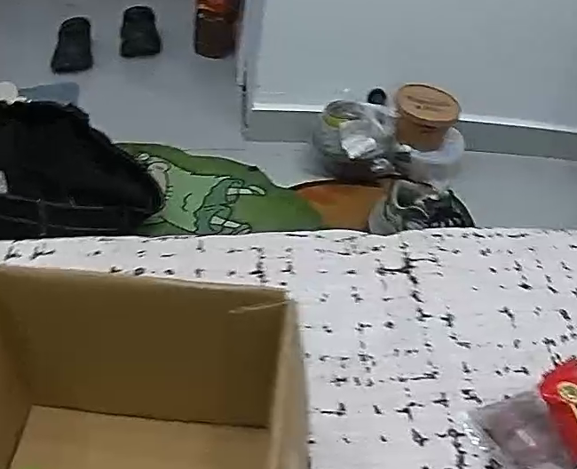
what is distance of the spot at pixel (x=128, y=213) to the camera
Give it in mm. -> 1086 millimeters.
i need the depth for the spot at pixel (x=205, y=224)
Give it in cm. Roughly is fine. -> 121 centimeters.
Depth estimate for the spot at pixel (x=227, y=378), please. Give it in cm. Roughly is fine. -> 32 centimeters.
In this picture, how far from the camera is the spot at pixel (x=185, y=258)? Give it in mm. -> 441 millimeters.
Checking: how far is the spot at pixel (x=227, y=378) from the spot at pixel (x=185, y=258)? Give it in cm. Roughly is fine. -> 14 centimeters.
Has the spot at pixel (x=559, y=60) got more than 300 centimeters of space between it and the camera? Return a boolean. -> False
